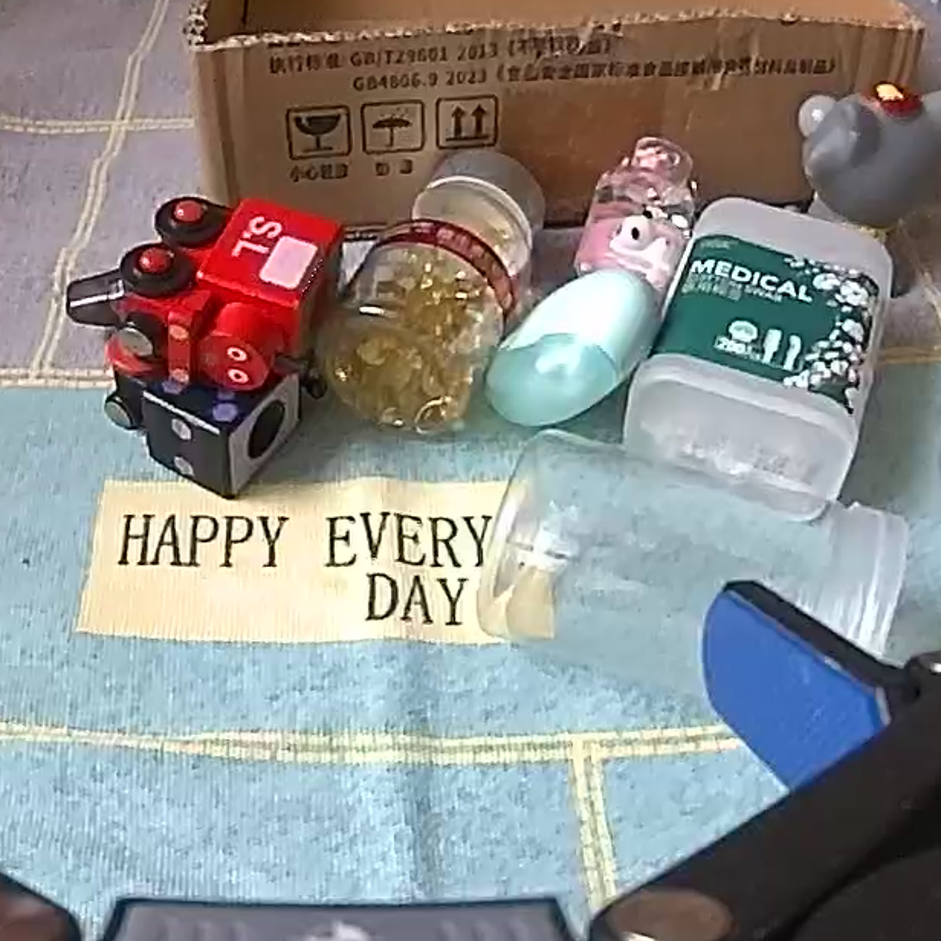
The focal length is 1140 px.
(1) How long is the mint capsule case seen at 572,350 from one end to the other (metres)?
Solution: 0.053 m end to end.
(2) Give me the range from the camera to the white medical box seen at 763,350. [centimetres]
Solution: It's roughly 28.3 cm from the lens.
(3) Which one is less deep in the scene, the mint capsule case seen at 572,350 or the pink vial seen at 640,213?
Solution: The mint capsule case, I think.
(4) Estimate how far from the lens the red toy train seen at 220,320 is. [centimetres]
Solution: 28.9 cm.
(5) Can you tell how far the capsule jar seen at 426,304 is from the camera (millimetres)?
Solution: About 313 mm from the camera.
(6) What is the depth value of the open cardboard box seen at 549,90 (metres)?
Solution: 0.359 m.
